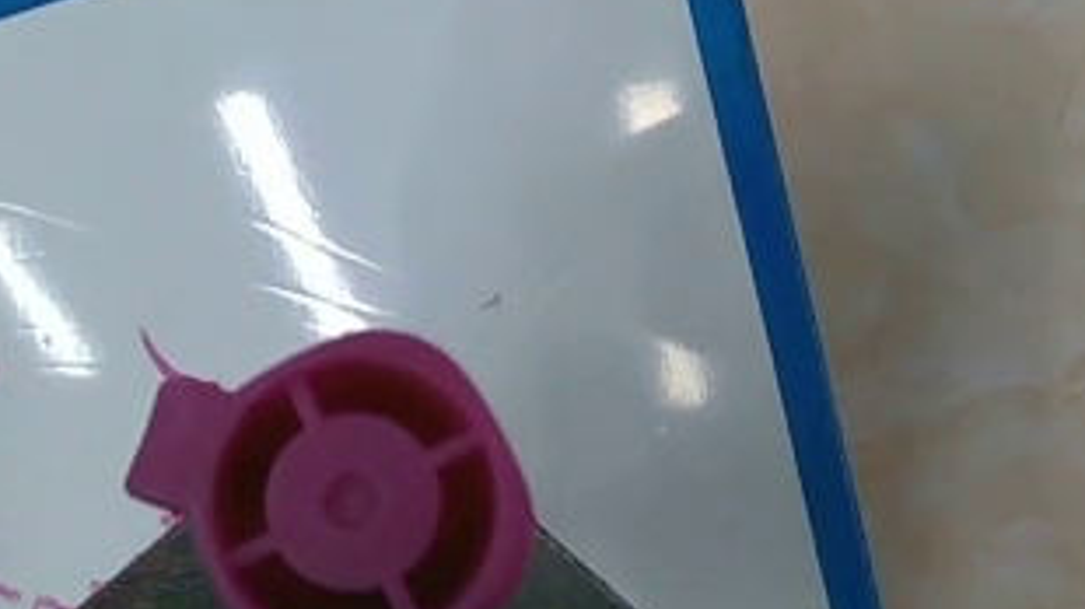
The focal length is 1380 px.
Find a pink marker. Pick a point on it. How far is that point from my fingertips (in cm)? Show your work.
Where the fingertips would meet: at (376, 429), depth ≈ 14.9 cm
Pink marker: at (351, 484), depth ≈ 7.3 cm
Forward = object depth − fingertip depth = 7.3 − 14.9 = -7.6 cm
Right of the fingertips ≈ 0.1 cm
Down from the fingertips ≈ -0.7 cm
Total distance = √(forward² + right² + down²) = √((-7.6)² + 0.1² + (-0.7)²) = 7.6 cm
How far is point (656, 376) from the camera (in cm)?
18.4
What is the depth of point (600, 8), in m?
0.174
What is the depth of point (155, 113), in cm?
20.6
